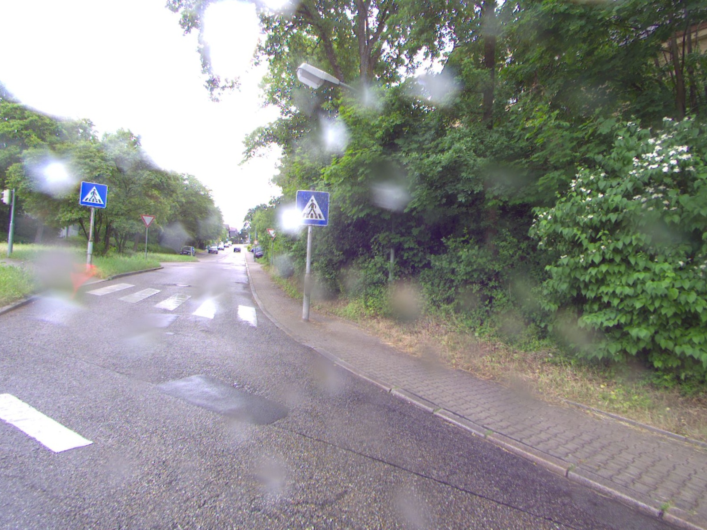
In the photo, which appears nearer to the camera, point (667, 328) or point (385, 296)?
point (667, 328)

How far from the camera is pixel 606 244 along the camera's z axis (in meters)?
5.82

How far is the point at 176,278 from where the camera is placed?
20765 mm

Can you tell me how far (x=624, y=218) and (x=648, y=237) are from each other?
378 mm

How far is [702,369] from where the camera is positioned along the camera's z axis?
535 cm

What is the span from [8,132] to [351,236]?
126 feet

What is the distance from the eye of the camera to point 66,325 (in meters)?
7.45

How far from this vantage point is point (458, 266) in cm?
882

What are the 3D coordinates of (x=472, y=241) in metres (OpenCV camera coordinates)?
(2.73, -0.52, 10.01)

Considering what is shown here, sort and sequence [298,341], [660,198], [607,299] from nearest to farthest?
[660,198] → [607,299] → [298,341]

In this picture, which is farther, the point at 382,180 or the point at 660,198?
the point at 382,180

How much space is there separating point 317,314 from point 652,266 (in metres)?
8.41

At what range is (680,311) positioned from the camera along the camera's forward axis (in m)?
5.20

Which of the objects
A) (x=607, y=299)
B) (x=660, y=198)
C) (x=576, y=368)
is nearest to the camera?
(x=660, y=198)

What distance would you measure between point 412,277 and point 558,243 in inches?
170

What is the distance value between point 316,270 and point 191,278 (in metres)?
10.0

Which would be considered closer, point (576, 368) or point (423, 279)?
point (576, 368)

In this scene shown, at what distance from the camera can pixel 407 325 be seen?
9779 millimetres

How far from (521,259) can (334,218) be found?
205 inches

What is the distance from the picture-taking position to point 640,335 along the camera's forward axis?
5.44m

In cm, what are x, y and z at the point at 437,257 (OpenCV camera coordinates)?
(218, -19, 1127)

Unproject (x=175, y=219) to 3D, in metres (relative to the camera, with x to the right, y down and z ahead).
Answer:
(-25.77, -6.29, 63.74)

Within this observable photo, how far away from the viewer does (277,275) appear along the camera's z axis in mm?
26322
